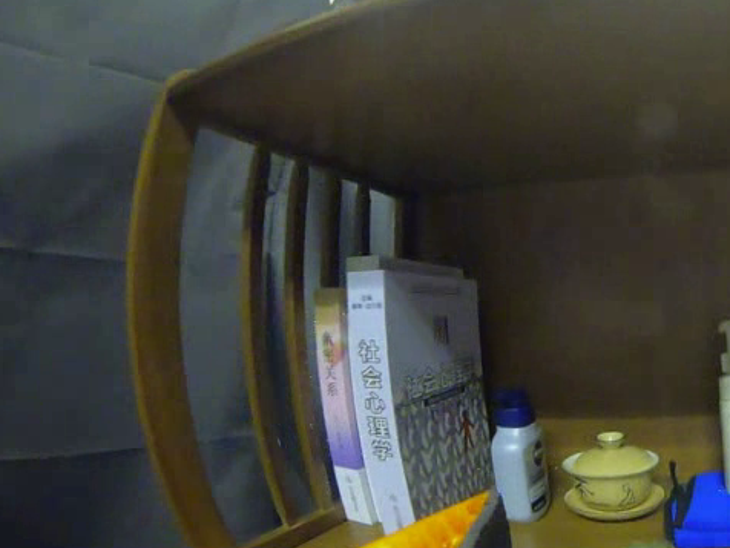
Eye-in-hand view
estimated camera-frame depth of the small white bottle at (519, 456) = 36.5 cm
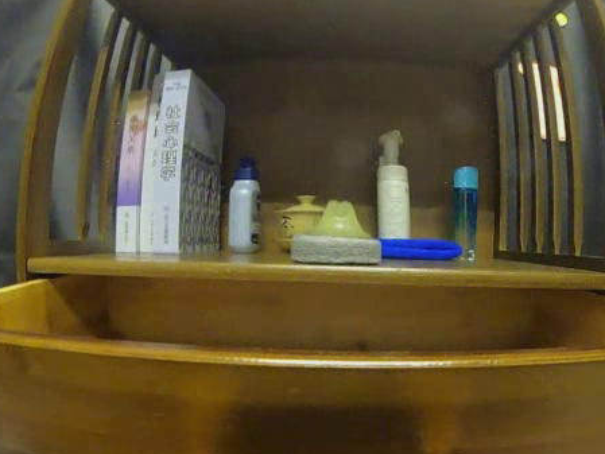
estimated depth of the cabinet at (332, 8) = 52.4 cm
